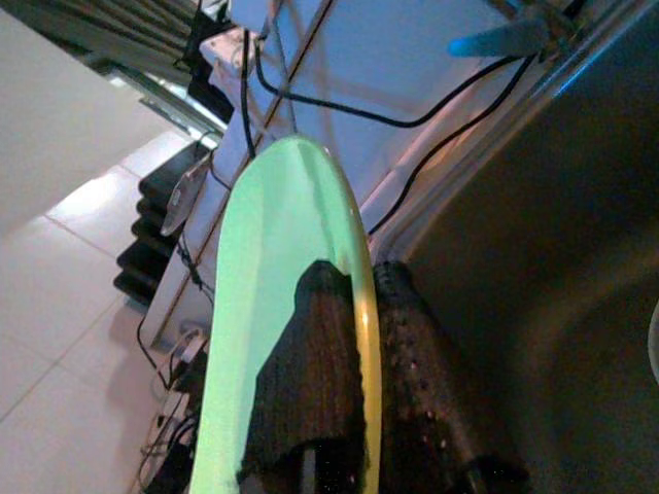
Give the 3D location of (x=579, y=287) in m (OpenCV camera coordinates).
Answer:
(0.241, 0.045, 0.393)

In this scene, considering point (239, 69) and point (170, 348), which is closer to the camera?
point (239, 69)

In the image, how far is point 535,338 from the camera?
40.4 cm

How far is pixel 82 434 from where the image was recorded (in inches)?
30.90

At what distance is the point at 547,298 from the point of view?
16.00 inches

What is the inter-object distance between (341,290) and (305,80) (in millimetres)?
446

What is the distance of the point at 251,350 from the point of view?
0.194 m

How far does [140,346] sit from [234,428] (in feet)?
2.715

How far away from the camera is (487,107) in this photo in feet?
1.352

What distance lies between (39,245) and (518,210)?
3.405 ft

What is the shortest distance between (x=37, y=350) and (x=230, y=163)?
64.3cm

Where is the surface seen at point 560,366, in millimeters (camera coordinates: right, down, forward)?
(217, 118, 382)

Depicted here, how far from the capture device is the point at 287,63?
443 mm

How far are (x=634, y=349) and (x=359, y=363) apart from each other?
0.373 metres

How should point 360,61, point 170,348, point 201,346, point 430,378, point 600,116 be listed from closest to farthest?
point 430,378 < point 600,116 < point 360,61 < point 201,346 < point 170,348

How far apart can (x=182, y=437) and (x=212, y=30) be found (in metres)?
0.609

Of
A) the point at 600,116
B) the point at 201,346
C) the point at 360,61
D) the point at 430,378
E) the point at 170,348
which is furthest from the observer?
the point at 170,348

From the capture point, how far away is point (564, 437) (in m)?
0.345

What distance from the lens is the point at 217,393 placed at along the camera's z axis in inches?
8.51

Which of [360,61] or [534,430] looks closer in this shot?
[534,430]

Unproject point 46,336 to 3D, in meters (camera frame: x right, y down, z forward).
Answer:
(-0.600, 0.200, 0.854)

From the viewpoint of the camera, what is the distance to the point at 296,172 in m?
0.154

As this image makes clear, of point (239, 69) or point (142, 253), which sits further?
point (142, 253)
